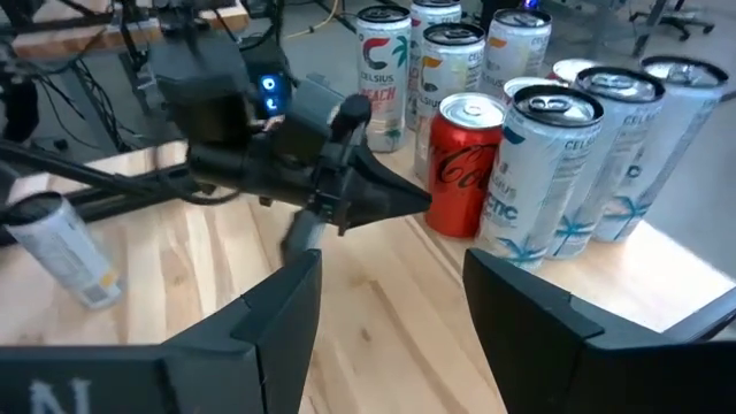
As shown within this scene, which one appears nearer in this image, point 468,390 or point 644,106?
point 644,106

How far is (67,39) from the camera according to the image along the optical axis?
60.51 inches

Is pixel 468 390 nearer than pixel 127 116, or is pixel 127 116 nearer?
pixel 468 390

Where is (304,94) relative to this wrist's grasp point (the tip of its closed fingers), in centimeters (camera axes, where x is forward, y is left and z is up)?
(15.2, 5.3, 9.5)

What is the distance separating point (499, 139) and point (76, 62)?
1.998 m

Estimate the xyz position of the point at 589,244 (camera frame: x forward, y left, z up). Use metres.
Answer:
(0.349, -0.210, -0.037)

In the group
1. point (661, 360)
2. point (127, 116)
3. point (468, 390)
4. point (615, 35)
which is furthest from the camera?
point (615, 35)

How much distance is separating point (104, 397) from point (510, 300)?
72 mm

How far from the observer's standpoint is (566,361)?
6.3cm

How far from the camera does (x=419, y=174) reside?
42.7 centimetres

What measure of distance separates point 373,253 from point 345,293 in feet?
0.251

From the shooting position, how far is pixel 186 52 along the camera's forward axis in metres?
0.251

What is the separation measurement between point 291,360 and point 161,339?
1.488 feet

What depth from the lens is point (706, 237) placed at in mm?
1626

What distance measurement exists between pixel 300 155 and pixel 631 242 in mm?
315

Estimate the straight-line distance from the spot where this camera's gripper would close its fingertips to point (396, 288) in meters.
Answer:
0.394

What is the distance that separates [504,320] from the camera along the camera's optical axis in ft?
0.274

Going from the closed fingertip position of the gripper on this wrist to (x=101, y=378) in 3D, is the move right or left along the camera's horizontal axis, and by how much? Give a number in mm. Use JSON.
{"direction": "left", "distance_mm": 35}

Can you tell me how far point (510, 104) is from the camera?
0.241 m

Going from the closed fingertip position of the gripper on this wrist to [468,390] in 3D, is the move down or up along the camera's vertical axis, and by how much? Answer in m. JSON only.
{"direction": "down", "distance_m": 0.177}

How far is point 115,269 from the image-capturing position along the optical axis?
0.488 metres

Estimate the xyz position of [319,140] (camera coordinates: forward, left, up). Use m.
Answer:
(0.271, 0.034, 0.046)

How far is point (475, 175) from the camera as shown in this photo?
297mm

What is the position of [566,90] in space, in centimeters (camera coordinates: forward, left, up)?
(24.4, -13.2, 7.5)

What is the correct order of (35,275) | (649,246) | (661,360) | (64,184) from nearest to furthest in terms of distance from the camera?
(661,360)
(649,246)
(35,275)
(64,184)

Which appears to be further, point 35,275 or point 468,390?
point 35,275
